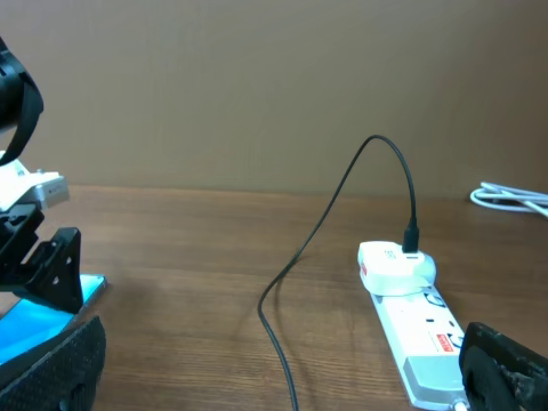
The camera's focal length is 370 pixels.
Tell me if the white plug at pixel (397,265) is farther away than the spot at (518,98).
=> No
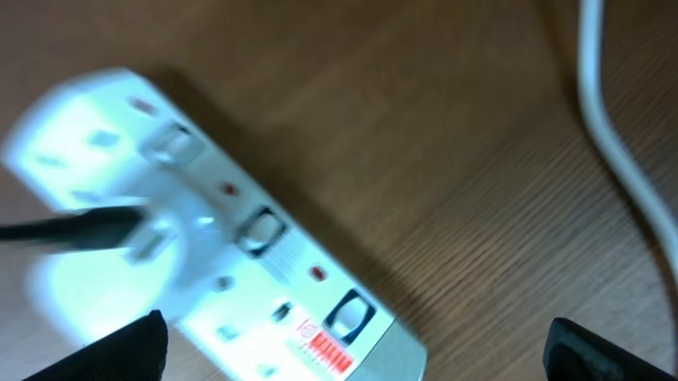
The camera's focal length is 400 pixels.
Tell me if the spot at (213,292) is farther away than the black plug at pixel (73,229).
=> Yes
